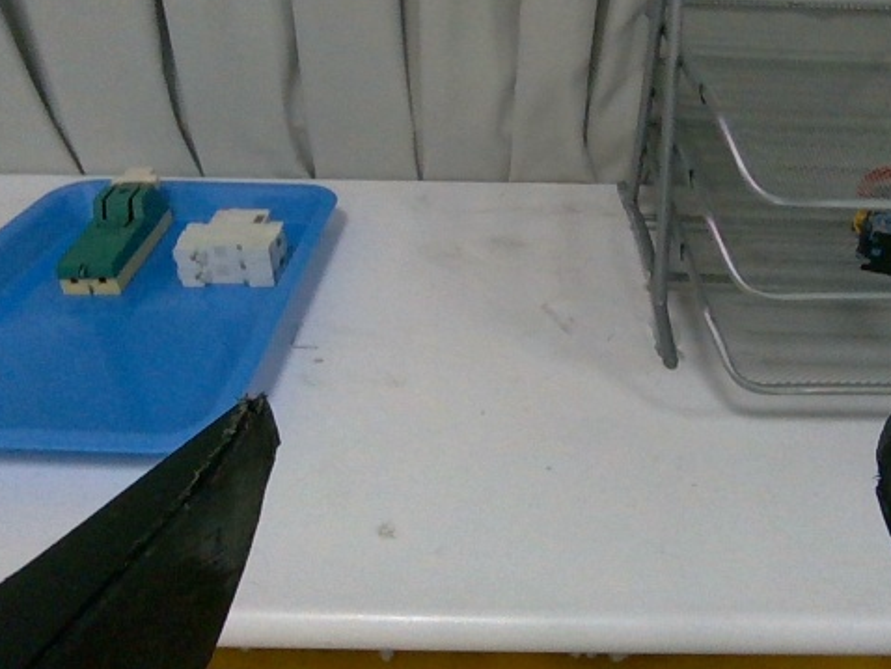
Guess the length of the green-topped block at pixel x=112, y=241. Roughly is fine. Tell me briefly.

Roughly 114 mm.

need width of the green-topped block at pixel x=112, y=241
Roughly is fine. Tell me briefly.

Just about 51 mm.

Compute the depth of the rack in camera coordinates. Roughly is fine. Tell me briefly.

Approximately 498 mm.

Before I pick it up, is the white block at pixel x=232, y=252 wider than 30 mm? True or false?

True.

